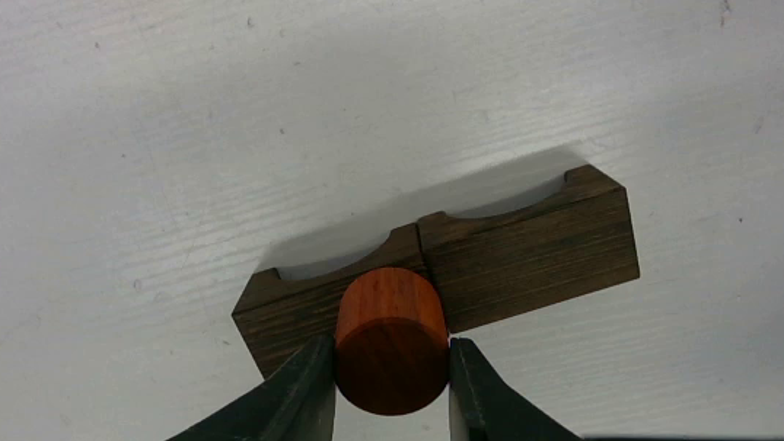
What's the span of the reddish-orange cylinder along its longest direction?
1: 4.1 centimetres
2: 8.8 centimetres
1
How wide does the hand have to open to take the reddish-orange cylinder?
2.8 centimetres
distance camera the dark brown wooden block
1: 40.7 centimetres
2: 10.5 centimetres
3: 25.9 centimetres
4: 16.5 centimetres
4
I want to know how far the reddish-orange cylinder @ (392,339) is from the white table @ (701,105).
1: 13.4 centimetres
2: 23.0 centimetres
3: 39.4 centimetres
1
